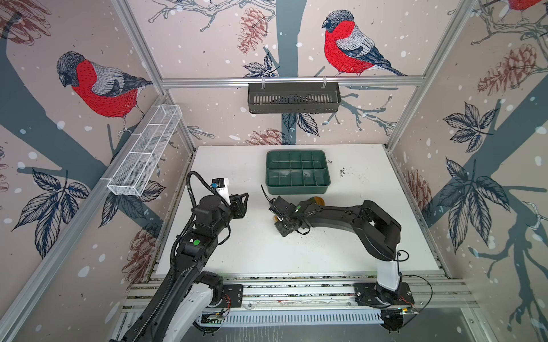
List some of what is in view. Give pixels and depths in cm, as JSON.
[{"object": "green plastic compartment tray", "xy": [288, 172], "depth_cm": 108.8}, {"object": "white wire mesh shelf", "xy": [142, 149], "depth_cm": 78.7}, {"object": "aluminium top crossbar", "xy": [167, 82], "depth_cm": 93.8}, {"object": "black hanging wire basket", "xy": [264, 97], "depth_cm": 95.2}]
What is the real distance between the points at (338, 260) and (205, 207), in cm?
57.9
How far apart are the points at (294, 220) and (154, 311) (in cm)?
40.3
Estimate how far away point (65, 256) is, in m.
0.505
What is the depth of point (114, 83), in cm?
72.2
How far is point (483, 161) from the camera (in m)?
0.688
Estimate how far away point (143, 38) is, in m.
0.806
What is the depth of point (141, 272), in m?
0.823
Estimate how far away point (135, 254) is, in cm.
80.1
